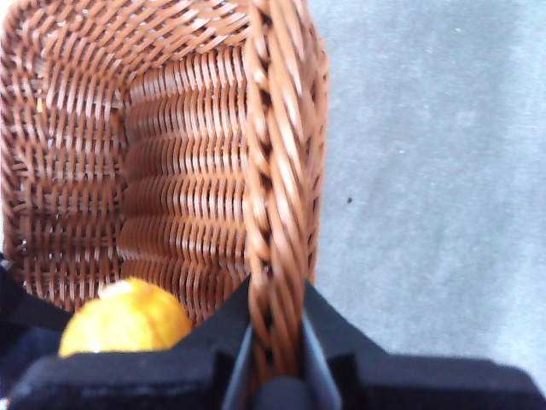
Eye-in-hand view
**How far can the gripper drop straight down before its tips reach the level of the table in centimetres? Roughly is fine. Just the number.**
12

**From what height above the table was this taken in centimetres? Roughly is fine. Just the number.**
24

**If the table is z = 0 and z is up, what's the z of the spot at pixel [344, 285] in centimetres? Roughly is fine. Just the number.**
0

